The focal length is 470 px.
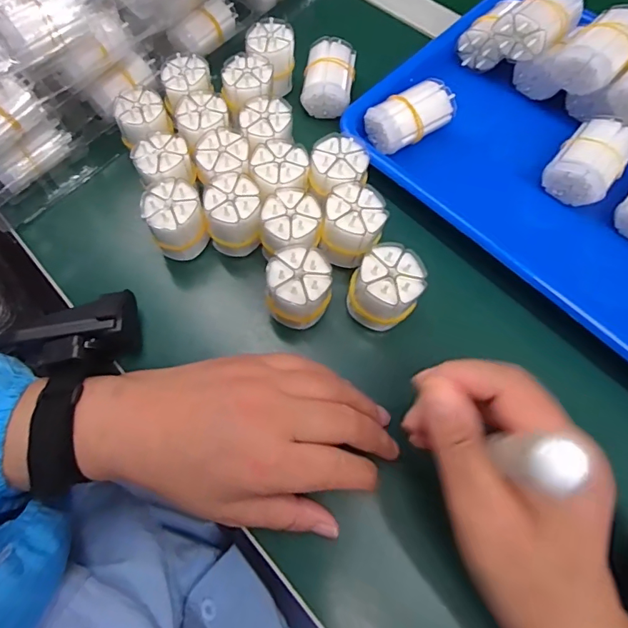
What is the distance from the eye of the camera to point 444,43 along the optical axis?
1.294 ft

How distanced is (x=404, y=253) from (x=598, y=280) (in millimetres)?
155

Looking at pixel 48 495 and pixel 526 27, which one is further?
pixel 526 27

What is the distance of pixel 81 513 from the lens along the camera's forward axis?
1.127 ft

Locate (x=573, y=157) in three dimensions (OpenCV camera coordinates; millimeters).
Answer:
(178, -116, 353)

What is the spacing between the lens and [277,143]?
1.024 feet

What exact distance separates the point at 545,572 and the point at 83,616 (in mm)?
206

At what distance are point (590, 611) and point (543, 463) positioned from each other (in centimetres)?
9.5

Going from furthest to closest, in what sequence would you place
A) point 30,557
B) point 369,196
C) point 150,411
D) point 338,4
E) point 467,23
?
point 338,4 > point 467,23 > point 369,196 > point 150,411 > point 30,557

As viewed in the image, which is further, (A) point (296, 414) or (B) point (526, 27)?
(B) point (526, 27)

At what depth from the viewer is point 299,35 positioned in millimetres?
433

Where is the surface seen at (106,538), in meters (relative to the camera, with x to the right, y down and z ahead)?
(-0.141, 0.143, 0.329)

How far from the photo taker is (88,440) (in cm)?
26.4

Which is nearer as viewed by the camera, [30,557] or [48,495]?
[30,557]

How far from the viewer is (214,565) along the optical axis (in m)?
0.385

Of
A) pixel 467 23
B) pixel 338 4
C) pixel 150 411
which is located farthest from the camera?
pixel 338 4

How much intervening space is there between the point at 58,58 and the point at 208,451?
0.286 metres

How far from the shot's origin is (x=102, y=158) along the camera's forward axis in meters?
0.365

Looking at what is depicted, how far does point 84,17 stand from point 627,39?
0.384 m

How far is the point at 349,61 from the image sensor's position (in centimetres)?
37.3

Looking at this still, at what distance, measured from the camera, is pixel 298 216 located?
0.980 ft

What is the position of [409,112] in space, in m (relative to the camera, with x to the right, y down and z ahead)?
(0.069, -0.154, 0.346)

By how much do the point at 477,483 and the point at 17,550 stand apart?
209 mm
